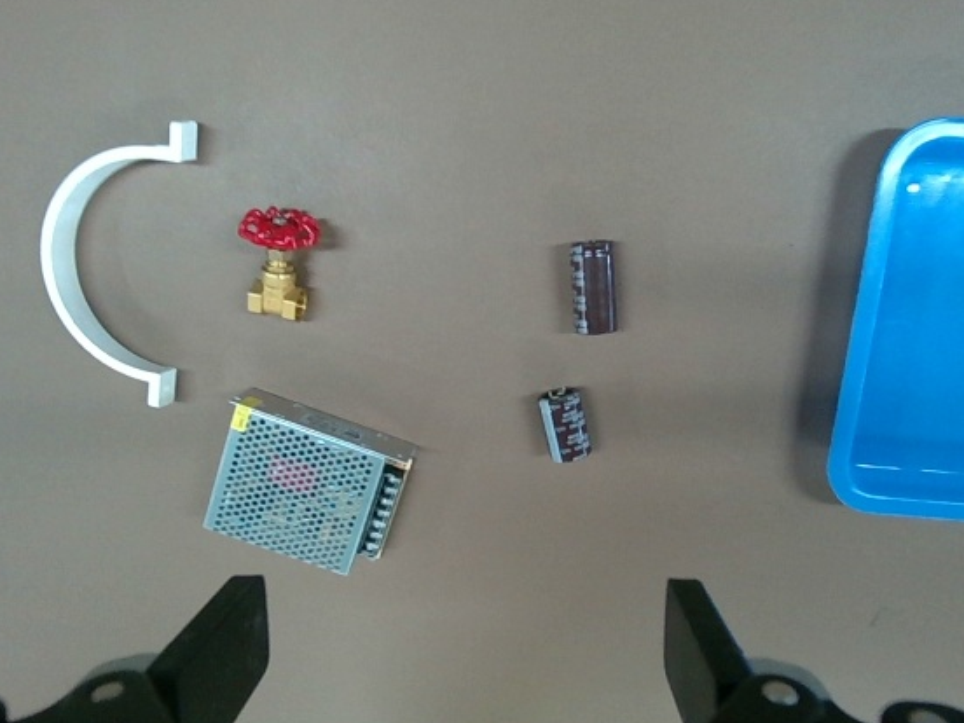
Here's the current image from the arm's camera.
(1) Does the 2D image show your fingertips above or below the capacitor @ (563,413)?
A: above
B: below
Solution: B
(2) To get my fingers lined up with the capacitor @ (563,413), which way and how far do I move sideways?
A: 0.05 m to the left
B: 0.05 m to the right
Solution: B
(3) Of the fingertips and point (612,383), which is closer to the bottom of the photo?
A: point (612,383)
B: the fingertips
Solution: B
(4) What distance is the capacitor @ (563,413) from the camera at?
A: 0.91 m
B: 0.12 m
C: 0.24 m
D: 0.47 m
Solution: D
